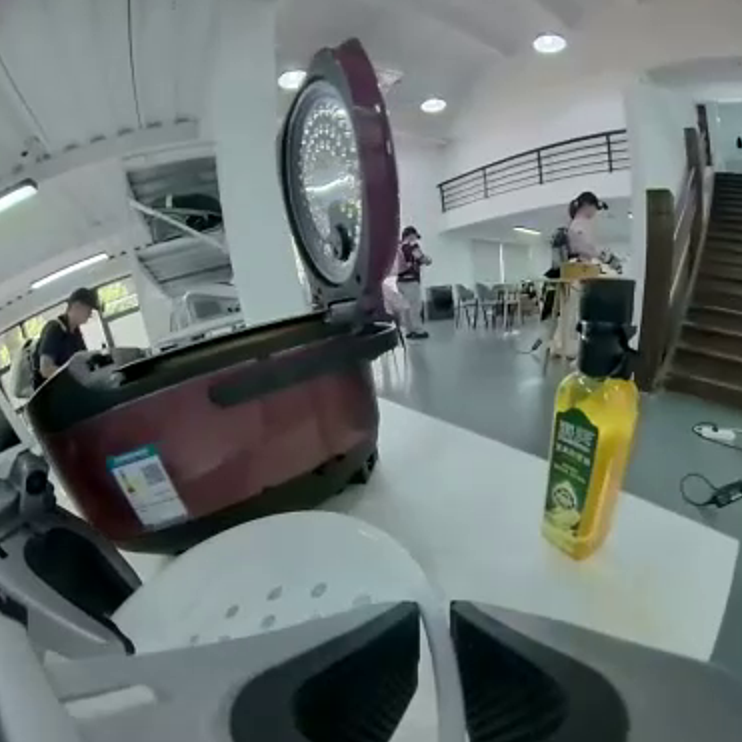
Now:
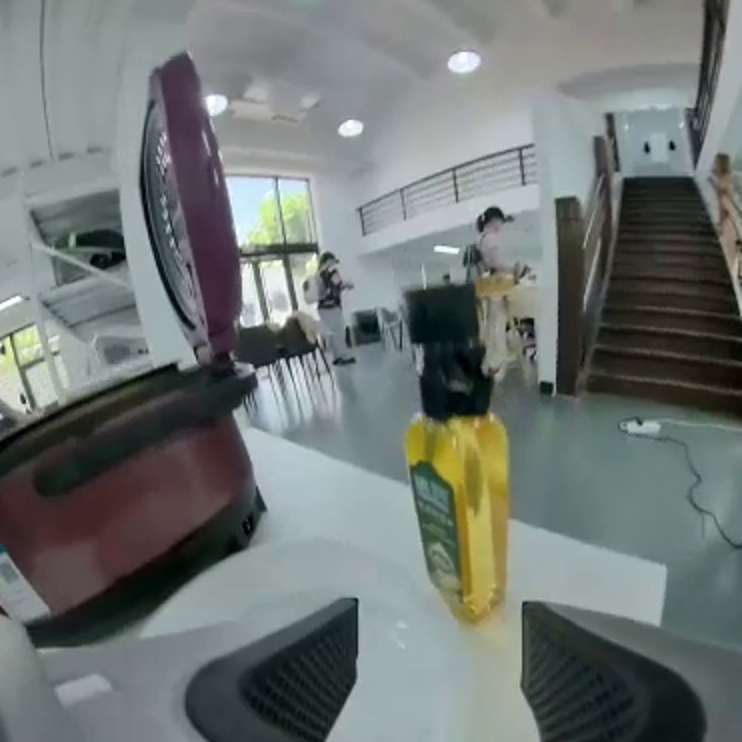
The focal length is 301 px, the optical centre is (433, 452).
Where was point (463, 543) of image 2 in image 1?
[593, 481]
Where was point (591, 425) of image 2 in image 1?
[665, 423]
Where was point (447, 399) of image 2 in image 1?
[611, 361]
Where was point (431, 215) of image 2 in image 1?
[513, 195]
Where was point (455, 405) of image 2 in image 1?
[612, 367]
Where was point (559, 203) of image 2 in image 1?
[650, 194]
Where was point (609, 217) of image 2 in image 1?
[699, 212]
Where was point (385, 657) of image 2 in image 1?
[502, 580]
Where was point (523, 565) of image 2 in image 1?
[618, 522]
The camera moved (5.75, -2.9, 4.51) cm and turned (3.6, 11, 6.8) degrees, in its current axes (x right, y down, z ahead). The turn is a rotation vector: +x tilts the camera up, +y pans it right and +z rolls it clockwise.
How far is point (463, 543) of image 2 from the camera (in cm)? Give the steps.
Same point in image 1: (593, 481)
Lens distortion: too large to triangulate
Depth by eye ≈ 16.6 cm
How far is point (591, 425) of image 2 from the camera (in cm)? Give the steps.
Same point in image 1: (665, 423)
Lens distortion: too large to triangulate
Depth by eye ≈ 161.5 cm
